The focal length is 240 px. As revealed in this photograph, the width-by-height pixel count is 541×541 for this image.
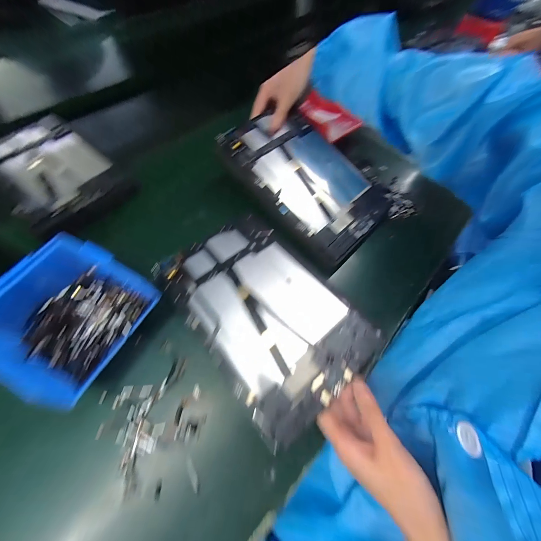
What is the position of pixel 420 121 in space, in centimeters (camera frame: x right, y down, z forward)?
(18.7, -18.5, 30.3)

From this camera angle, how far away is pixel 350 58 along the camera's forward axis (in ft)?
1.009

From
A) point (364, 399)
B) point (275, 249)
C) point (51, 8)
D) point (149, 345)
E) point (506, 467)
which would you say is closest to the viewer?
point (506, 467)

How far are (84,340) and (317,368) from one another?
0.799 feet

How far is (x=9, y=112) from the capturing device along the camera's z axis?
552mm

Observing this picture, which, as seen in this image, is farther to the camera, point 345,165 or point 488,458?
point 345,165

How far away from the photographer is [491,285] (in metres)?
0.222

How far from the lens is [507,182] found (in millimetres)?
239

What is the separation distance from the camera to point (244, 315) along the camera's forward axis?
26.7 cm

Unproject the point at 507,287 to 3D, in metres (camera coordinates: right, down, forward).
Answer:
(0.205, 0.015, 0.211)

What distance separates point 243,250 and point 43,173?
338mm

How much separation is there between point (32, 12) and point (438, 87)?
1.118 m

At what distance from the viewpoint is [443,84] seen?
279mm

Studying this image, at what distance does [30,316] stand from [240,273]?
0.237m

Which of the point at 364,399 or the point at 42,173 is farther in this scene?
the point at 42,173

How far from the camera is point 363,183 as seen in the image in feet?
1.224

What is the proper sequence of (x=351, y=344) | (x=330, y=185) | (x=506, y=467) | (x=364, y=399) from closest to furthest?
(x=506, y=467), (x=364, y=399), (x=351, y=344), (x=330, y=185)

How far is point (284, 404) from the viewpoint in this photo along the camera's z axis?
0.732ft

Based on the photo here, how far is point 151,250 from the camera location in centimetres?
37.4

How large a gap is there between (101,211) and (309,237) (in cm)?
29.8

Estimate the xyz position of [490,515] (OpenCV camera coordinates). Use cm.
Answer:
(12.7, 14.1, 14.0)

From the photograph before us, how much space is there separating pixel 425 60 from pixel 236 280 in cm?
33.6

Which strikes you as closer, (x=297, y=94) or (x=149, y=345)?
(x=149, y=345)
